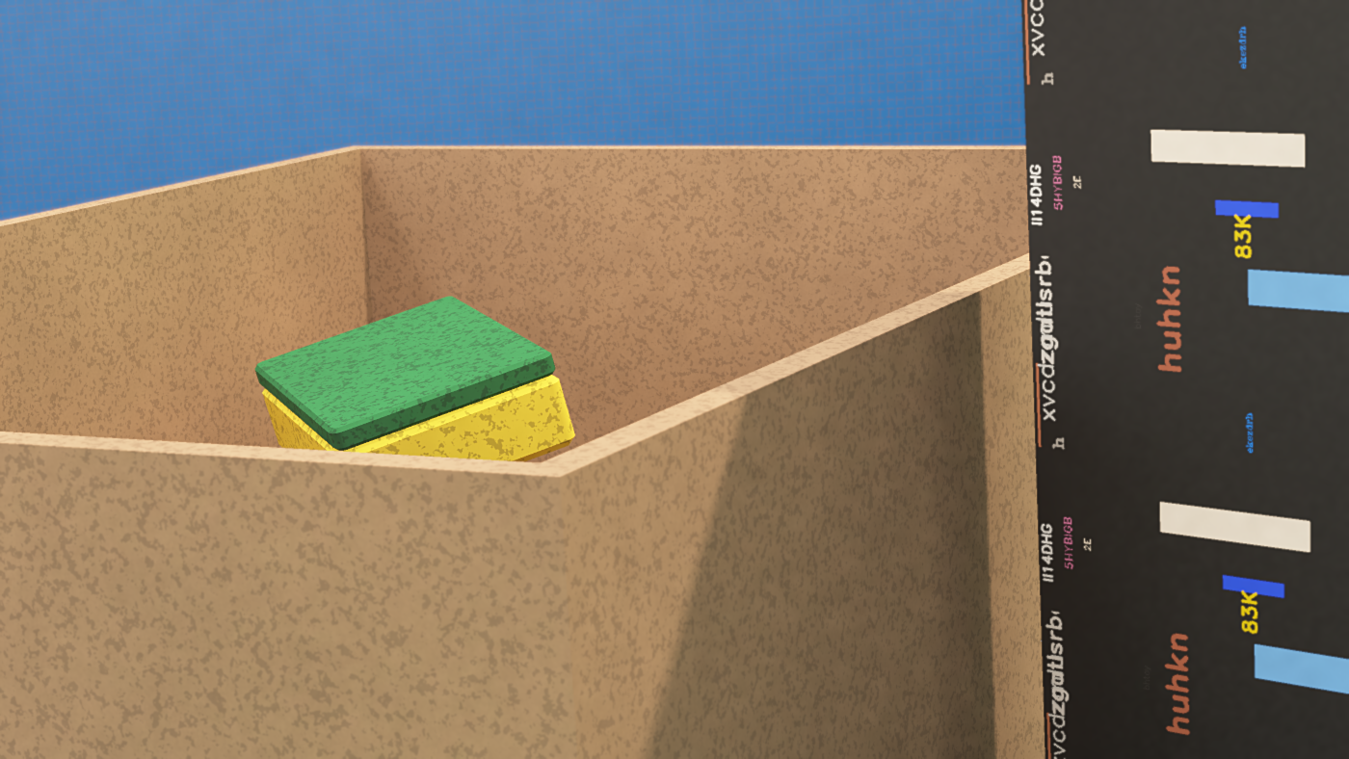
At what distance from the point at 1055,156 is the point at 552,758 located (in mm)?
150

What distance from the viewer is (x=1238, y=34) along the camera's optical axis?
1.556 ft

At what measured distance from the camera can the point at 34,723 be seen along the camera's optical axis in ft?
1.533

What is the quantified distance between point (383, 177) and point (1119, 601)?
424 millimetres

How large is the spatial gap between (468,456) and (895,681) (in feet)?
0.692

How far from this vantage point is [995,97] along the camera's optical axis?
388.9 cm

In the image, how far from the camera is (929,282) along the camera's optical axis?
0.809 metres

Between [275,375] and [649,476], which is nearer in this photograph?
[649,476]

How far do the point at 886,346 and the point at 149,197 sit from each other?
33.7 cm

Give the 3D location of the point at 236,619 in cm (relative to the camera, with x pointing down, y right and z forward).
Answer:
(3.7, -6.7, 44.4)

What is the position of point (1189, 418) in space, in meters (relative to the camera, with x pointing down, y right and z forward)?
(0.007, 0.088, 0.494)

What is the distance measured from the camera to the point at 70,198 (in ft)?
13.065

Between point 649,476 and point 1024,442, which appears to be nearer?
point 649,476

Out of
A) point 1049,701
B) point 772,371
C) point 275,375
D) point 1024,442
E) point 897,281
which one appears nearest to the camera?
point 772,371

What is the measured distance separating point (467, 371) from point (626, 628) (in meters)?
0.292

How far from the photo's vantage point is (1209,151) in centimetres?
48.2

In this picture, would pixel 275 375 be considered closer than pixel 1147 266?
No

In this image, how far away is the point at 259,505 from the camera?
43.8 cm

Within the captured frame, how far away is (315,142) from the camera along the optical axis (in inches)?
155.48

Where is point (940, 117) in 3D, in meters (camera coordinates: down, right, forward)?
(-0.354, 0.360, 3.898)

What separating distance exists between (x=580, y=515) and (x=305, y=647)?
0.170 ft

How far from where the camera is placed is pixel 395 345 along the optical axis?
761mm

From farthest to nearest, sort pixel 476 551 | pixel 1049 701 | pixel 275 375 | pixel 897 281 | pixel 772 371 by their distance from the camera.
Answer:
1. pixel 897 281
2. pixel 275 375
3. pixel 1049 701
4. pixel 772 371
5. pixel 476 551
